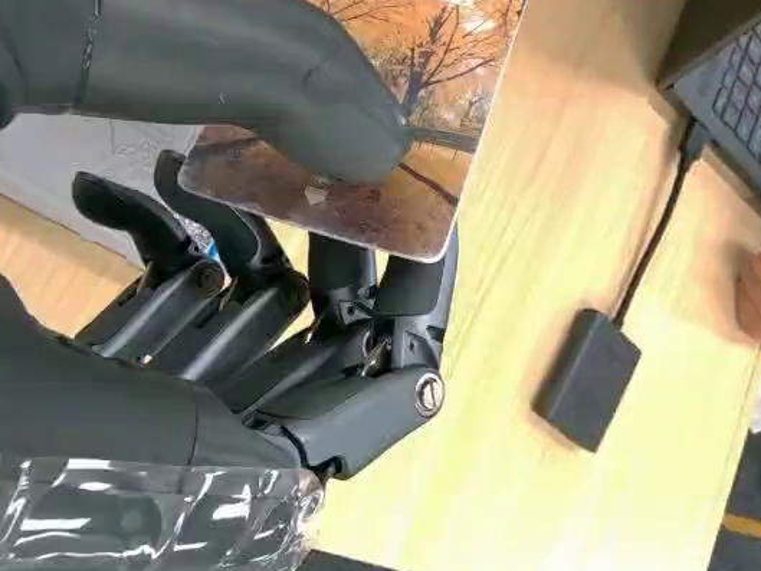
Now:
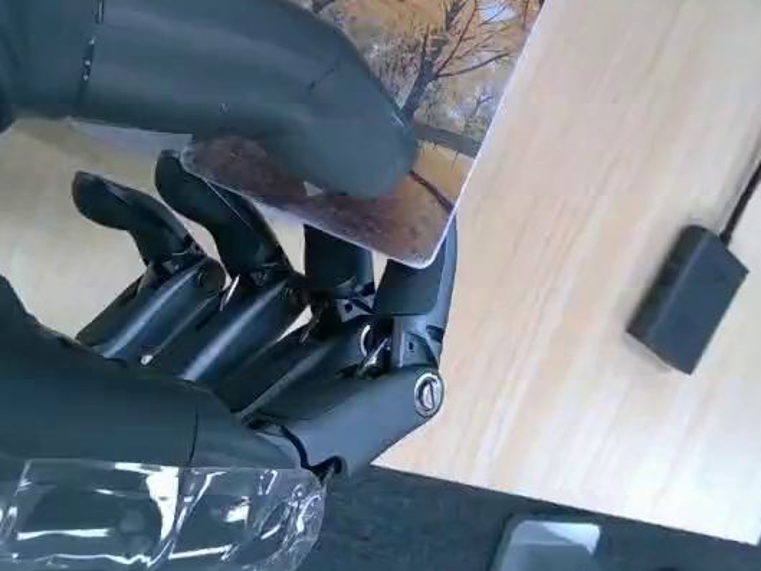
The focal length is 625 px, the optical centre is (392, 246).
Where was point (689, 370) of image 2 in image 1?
[594, 448]
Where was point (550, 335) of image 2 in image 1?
[455, 412]
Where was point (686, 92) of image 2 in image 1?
[570, 189]
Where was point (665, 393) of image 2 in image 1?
[571, 472]
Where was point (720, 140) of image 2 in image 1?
[605, 233]
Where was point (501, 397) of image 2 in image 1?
[408, 474]
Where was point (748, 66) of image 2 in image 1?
[624, 170]
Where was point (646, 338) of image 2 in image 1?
[549, 416]
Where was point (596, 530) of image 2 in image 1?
out of view
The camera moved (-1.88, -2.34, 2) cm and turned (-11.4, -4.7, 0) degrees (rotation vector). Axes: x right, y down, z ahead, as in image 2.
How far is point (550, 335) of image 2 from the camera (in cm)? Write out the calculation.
Match in image 1: (455, 412)
Lens distortion: small
With the camera's turn undone = (455, 412) rotated by (11.4, 4.7, 0) degrees = (505, 285)
Disparity in y = 285 − 335 = -50 px
Pixels from centre = 285 − 246 = 39 px
Depth = (focal length × move down − pixels from centre × move ahead) ÷ disparity = (625 × (-2.34) − 39 × 2) ÷ (-50) = (-1462.5 − 78) ÷ (-50) = -1540.5 ÷ (-50) = 30.8 cm
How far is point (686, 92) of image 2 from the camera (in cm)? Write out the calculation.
Match in image 1: (570, 189)
Lens distortion: small
With the camera's turn undone = (570, 189) rotated by (11.4, 4.7, 0) degrees = (635, 56)
Disparity in x = 635 − 686 = -51 px
Pixels from centre = 635 − 392 = 243 px
Depth = (focal length × move right − pixels from centre × move ahead) ÷ disparity = (625 × (-1.88) − 243 × 2) ÷ (-51) = (-1175 − 486) ÷ (-51) = -1661 ÷ (-51) = 32.6 cm
